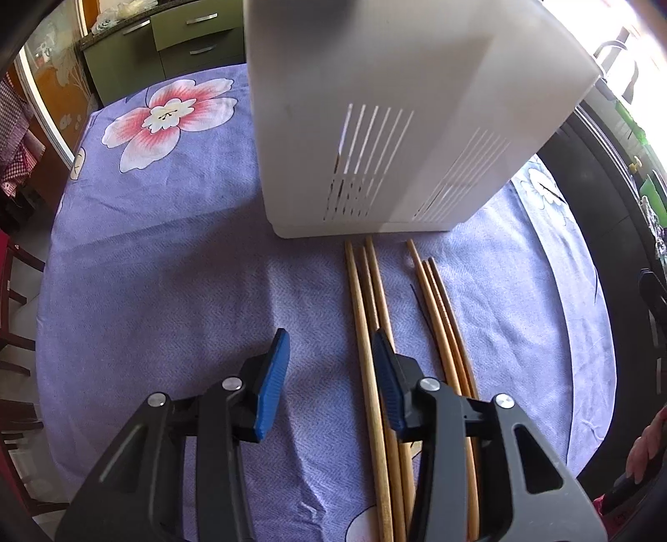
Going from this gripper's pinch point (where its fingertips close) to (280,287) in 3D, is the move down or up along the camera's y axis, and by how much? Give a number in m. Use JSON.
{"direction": "up", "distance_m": 0.027}

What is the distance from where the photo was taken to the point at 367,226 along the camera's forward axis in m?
0.15

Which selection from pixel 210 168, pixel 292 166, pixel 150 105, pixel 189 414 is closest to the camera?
pixel 189 414

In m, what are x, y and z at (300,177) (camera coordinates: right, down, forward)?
(-0.012, -0.040, 0.100)

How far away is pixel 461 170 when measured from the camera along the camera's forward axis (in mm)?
103

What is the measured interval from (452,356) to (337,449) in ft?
0.28

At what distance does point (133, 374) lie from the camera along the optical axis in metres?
0.11

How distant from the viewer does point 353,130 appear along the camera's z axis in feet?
0.26

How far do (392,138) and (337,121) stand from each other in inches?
0.88

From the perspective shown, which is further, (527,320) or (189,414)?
(527,320)

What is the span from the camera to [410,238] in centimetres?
16.4

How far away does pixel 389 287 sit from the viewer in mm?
151

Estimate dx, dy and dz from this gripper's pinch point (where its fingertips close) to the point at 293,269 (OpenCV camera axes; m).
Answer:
(-0.021, -0.037, 0.016)

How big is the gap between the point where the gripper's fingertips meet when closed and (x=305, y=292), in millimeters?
30

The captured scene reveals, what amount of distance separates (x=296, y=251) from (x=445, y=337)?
0.10 m

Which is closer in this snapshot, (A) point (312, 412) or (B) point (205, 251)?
(A) point (312, 412)

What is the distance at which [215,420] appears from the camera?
63 mm

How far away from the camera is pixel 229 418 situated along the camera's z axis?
0.219ft

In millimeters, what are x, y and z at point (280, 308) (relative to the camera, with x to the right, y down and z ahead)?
(-27, 19, 137)

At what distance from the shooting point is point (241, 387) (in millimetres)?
81

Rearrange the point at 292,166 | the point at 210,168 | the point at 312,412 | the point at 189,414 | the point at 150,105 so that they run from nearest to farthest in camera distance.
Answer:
1. the point at 189,414
2. the point at 292,166
3. the point at 312,412
4. the point at 210,168
5. the point at 150,105

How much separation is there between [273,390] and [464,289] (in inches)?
5.35

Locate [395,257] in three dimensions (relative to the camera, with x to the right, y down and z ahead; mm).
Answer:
(41, -10, 159)

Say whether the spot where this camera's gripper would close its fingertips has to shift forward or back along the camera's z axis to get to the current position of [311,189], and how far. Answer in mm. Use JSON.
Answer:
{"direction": "back", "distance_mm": 22}

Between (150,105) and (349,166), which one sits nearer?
(349,166)

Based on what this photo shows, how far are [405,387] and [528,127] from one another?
0.12 m

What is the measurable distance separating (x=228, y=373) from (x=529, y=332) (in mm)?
213
